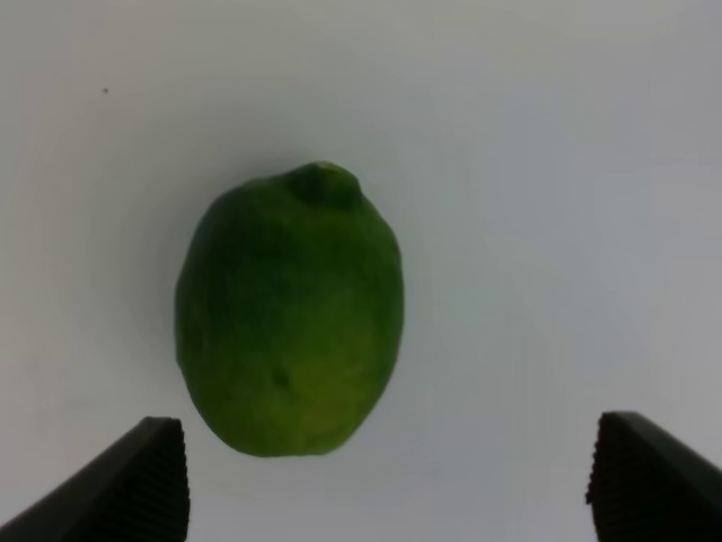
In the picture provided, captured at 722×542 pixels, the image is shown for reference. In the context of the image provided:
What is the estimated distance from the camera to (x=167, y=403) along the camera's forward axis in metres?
0.233

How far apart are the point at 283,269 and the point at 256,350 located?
0.066 ft

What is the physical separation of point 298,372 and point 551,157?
11.3cm

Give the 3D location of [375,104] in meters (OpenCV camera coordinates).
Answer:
(0.003, -0.051, 0.205)

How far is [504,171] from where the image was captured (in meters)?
0.220

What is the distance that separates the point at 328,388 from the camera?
0.165 metres

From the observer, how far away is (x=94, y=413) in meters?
0.230

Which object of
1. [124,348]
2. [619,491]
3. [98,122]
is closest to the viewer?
[619,491]

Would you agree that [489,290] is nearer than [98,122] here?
No

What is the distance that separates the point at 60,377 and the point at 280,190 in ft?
0.359

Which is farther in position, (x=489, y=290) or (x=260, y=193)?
(x=489, y=290)

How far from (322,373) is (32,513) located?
0.080 m

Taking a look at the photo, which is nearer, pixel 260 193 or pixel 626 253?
pixel 260 193

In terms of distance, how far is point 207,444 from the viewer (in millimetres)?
240

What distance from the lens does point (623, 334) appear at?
0.818 feet

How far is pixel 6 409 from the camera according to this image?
22.3cm

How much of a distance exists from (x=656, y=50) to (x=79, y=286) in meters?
0.191

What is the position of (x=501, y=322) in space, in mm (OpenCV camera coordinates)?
(47, 16, 240)

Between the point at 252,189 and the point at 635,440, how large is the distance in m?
0.107

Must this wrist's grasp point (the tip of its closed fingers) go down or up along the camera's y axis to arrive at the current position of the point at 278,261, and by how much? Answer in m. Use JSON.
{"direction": "up", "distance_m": 0.033}

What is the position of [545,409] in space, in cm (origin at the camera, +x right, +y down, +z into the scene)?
(6.7, 5.0, 25.8)

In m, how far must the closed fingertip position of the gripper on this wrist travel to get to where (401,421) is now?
0.128

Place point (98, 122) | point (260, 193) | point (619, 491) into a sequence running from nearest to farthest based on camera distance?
point (619, 491)
point (260, 193)
point (98, 122)

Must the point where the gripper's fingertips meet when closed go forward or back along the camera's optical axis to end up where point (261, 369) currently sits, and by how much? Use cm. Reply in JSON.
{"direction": "forward", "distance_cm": 3.7}

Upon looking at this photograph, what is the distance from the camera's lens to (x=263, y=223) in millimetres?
162

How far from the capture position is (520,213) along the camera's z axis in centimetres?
22.6

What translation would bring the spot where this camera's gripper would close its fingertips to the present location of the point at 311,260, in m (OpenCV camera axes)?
(-0.016, -0.034, 0.035)
